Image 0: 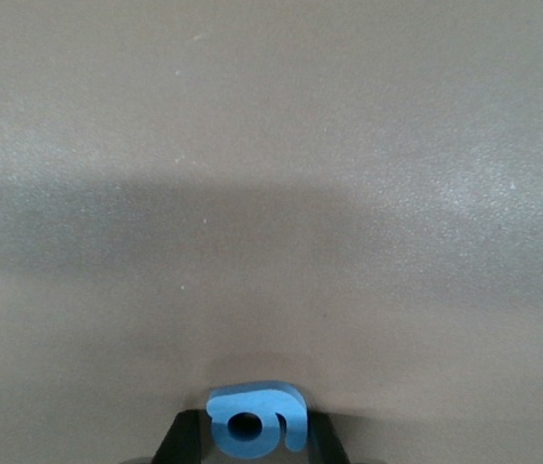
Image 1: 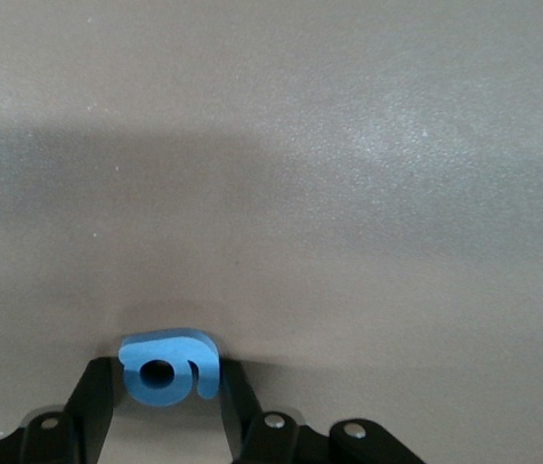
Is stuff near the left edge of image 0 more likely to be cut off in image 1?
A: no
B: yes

B

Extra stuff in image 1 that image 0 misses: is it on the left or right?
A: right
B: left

A

